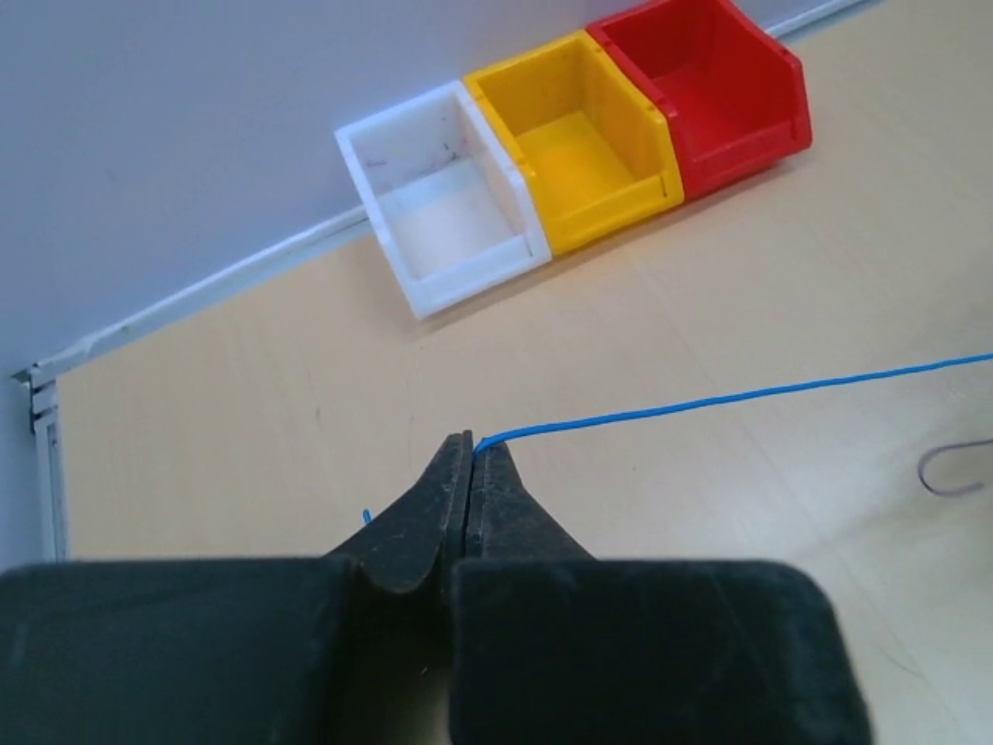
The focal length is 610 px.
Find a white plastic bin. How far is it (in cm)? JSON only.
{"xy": [439, 185], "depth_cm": 57.3}
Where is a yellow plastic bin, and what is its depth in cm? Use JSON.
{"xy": [584, 135], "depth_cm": 57.3}
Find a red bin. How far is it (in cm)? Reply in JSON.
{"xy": [725, 84], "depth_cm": 55.7}
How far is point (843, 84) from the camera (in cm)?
56.3
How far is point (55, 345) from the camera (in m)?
0.566
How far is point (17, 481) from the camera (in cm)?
51.6
